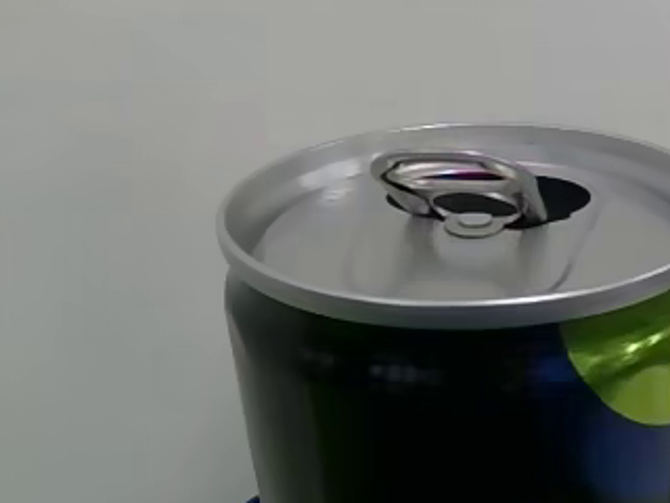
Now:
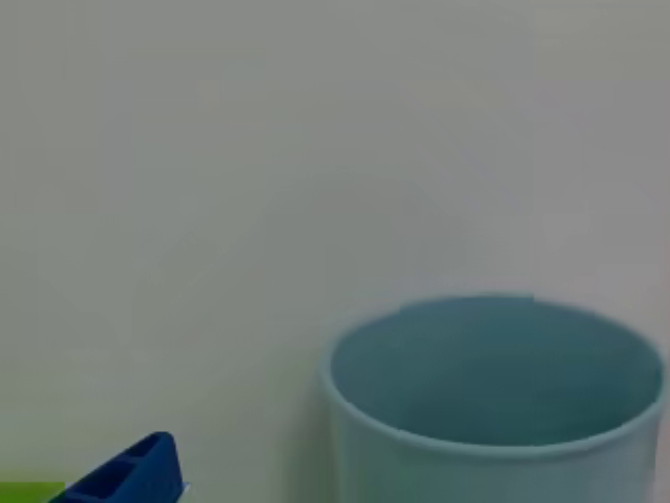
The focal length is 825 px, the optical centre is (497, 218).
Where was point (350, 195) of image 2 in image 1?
[208, 454]
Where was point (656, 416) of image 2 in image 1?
out of view
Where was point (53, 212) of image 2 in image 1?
out of view
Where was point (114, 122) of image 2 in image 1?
out of view
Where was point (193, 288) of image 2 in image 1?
out of view
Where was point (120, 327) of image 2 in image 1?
out of view
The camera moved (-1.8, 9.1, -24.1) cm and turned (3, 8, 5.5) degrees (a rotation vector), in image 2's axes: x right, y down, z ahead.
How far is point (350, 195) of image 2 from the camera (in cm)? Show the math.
Match in image 1: (208, 454)
Lens distortion: small
Without the rotation = (208, 454) rotated by (-3, -8, -5.5) degrees = (93, 552)
Parallax in y = 552 - 195 = 357 px
Pixels from centre = 552 - 218 = 334 px
Depth = (focal length * move down - pixels from centre * move ahead) / parallax = (825 * 9.1 - 334 * (-24.1)) / 357 = (7507.5 - (-8049.4)) / 357 = 15556.9 / 357 = 43.6 cm
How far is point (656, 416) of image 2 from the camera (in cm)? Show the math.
Match in image 1: out of view, so can't triangulate
Depth ≈ 35.2 cm
